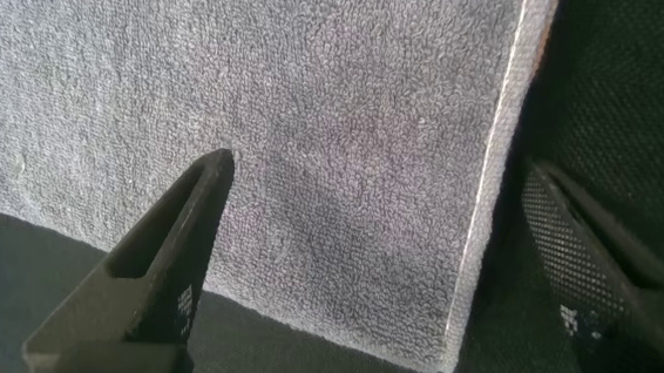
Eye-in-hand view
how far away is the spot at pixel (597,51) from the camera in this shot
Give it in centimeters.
From the lens, the spot at pixel (597,51) is about 10.3 centimeters away.
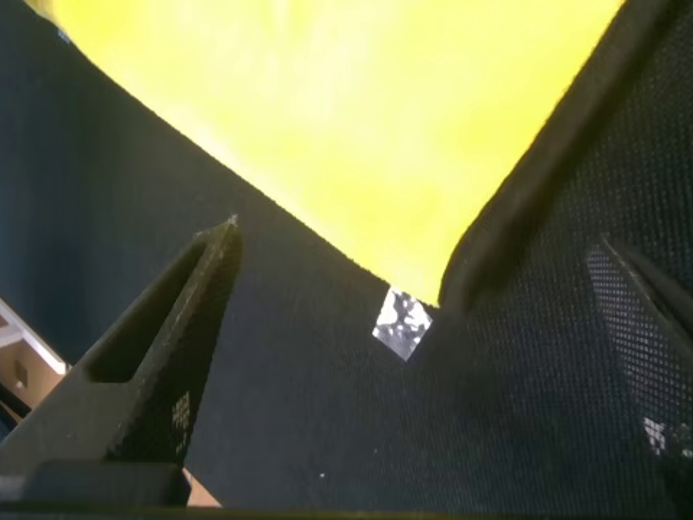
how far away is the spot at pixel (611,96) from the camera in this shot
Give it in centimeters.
From the lens, the spot at pixel (611,96) is about 11.8 centimeters away.
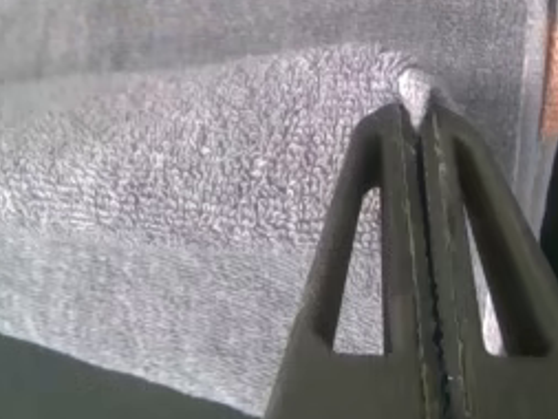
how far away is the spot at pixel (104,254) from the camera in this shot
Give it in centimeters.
From the lens, the spot at pixel (104,254) is about 24.3 centimeters away.
